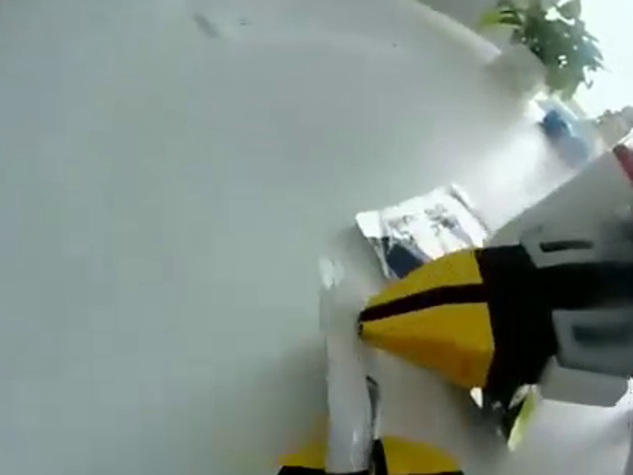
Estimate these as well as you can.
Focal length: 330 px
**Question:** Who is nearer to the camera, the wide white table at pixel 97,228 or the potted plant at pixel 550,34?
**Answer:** the wide white table

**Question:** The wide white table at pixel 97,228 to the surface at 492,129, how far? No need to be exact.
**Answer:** around 0.44 metres

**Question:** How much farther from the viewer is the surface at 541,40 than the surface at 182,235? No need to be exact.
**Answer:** around 0.49 metres

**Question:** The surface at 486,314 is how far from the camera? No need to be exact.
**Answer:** around 0.09 metres

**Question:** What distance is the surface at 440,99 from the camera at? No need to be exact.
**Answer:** around 0.35 metres

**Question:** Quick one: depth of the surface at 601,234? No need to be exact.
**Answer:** around 0.10 metres

